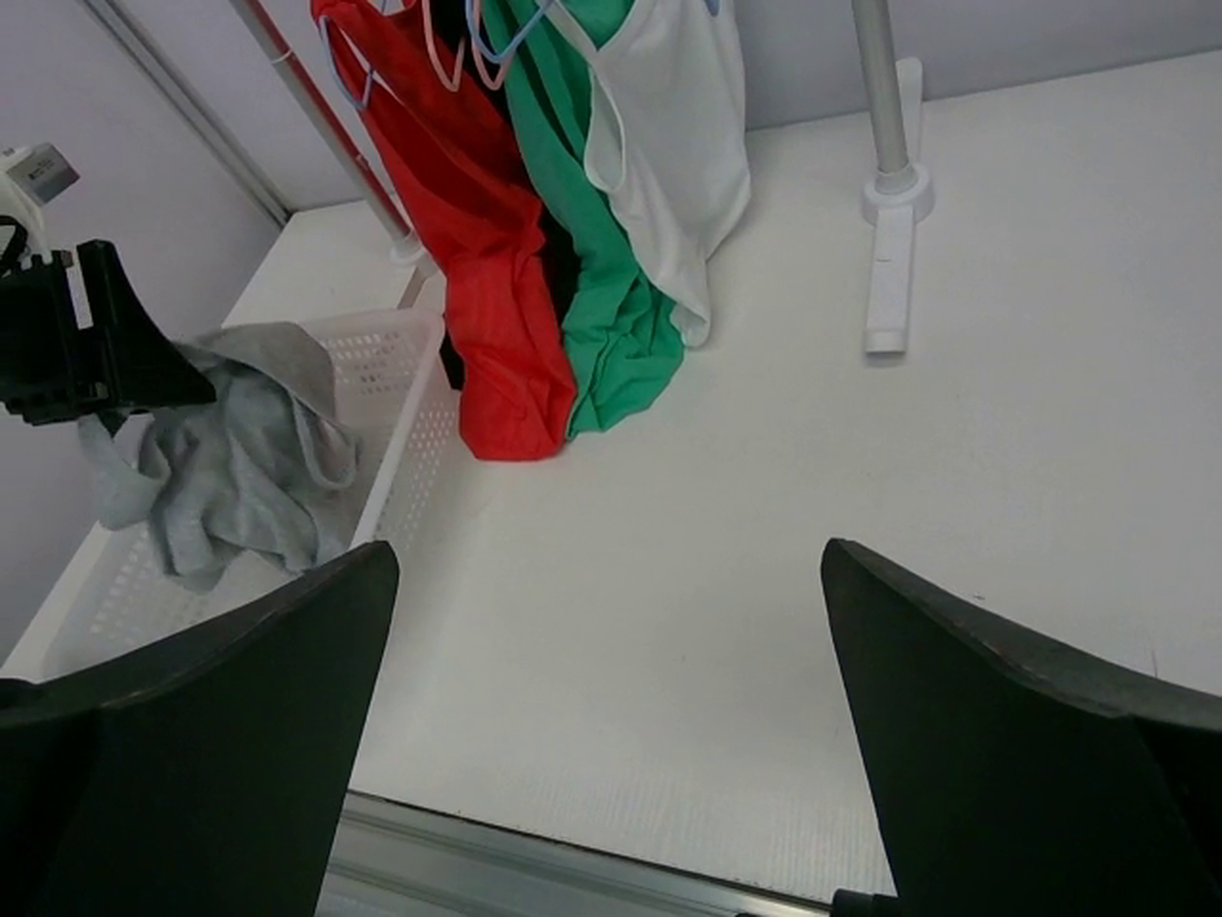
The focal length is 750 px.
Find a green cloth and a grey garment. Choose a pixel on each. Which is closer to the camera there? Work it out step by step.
Green cloth: pixel (621, 339), depth ≈ 62.4 cm
Grey garment: pixel (252, 469), depth ≈ 55.3 cm
Compare the depths: 55.3 < 62.4
Closer to the camera: grey garment
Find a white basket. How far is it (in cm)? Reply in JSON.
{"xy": [138, 593], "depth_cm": 62.4}
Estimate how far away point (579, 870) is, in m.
0.445
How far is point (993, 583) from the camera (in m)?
0.457
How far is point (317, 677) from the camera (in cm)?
11.1
